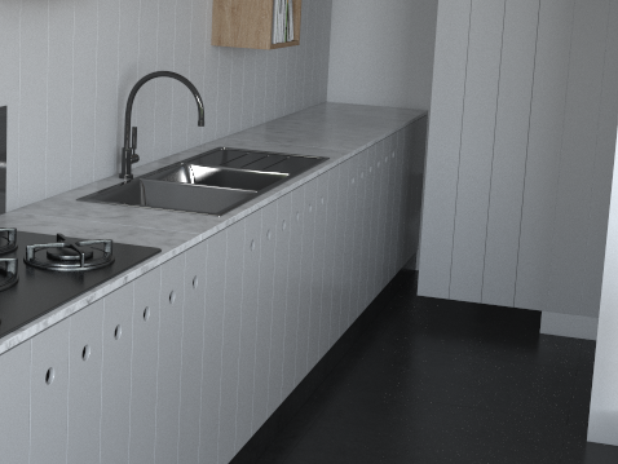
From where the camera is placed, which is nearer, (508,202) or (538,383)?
(538,383)

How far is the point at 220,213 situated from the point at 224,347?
0.39m

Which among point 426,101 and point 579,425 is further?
point 426,101

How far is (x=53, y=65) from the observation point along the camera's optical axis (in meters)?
3.34

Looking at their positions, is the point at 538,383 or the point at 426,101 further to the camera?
the point at 426,101

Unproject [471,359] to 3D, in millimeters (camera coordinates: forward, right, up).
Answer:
(4886, 695, -543)

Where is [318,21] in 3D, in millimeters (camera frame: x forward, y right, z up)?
(5925, 48, 1103)

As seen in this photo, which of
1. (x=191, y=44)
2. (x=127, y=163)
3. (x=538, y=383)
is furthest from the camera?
(x=538, y=383)

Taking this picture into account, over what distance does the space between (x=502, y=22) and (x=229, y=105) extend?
4.24 ft

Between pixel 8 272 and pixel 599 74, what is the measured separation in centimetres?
321

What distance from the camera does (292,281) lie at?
13.0ft

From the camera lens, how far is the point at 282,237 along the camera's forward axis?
3.77 meters

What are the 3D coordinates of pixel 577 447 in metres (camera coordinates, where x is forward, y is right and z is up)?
(4.03, 0.95, -0.76)

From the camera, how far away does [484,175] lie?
522 cm

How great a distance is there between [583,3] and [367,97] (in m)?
1.56

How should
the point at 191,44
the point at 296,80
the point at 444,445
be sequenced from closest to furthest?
the point at 444,445
the point at 191,44
the point at 296,80

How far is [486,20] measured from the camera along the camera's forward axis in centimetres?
507

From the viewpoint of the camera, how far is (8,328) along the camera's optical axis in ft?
7.24

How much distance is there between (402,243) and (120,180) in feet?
7.76

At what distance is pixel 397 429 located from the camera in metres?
4.12

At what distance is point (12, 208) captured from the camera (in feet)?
10.6

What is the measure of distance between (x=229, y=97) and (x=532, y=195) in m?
1.46

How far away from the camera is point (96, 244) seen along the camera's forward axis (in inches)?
113
